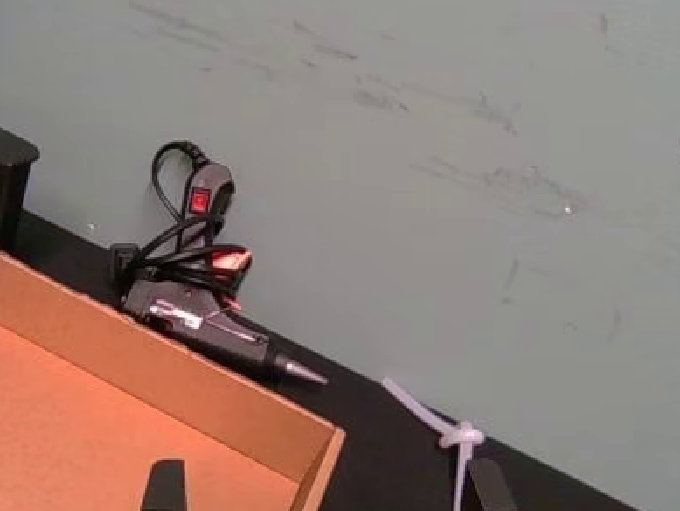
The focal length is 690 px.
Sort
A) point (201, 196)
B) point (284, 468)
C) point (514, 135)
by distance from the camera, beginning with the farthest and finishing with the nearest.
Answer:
point (201, 196) → point (514, 135) → point (284, 468)

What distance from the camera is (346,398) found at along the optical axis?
1.348 ft

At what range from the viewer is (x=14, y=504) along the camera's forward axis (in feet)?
0.860

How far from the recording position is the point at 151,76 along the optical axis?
40.7 centimetres

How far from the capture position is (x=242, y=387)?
0.325m

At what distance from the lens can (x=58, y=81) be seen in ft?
1.395

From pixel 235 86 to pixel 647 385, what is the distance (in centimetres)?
28.6

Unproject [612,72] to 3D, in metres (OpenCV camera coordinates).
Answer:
(0.131, -0.088, 0.342)

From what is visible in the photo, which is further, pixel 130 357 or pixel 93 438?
pixel 130 357

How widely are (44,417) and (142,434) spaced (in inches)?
1.79

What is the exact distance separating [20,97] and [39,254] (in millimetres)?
105

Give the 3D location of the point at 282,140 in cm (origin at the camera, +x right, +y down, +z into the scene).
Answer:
(-3.4, -6.6, 39.8)

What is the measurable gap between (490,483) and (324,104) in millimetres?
259

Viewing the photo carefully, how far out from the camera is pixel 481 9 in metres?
0.348

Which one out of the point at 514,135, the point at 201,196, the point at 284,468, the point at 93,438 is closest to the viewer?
the point at 93,438

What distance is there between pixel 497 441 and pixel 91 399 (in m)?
0.242

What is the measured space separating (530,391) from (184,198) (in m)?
0.232

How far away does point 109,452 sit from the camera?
0.998ft

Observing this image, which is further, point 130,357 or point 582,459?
point 582,459

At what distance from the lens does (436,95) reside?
0.367 metres

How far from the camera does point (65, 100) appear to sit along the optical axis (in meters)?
0.429

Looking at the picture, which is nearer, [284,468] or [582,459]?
[284,468]

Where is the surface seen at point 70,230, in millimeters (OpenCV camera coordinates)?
(-184, -17, 461)
